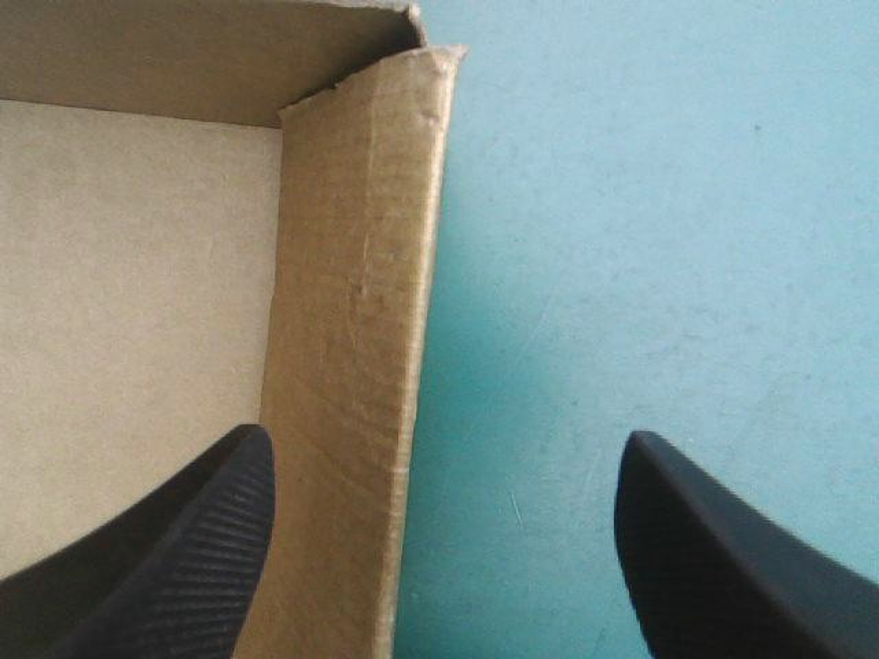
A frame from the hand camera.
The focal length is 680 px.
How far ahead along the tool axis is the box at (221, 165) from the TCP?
128 millimetres

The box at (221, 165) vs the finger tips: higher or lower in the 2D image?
higher

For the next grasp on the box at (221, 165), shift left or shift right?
left

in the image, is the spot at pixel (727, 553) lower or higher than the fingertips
lower

